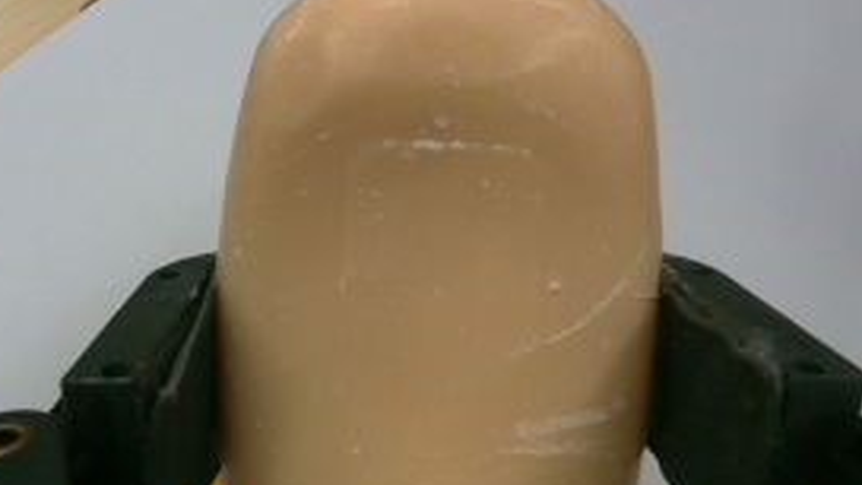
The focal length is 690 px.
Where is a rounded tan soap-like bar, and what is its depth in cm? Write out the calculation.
Pixel: (438, 255)
Edge pixels: (220, 291), (654, 291)
Apparent size = 654 - 220 = 434 px
True size ~ 5.4 cm
Distance = focal length * true size / apparent size = 690 * 5.4 / 434 = 8.6 cm
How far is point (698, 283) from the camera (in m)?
0.09
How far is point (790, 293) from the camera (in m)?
0.23
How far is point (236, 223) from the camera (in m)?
0.09
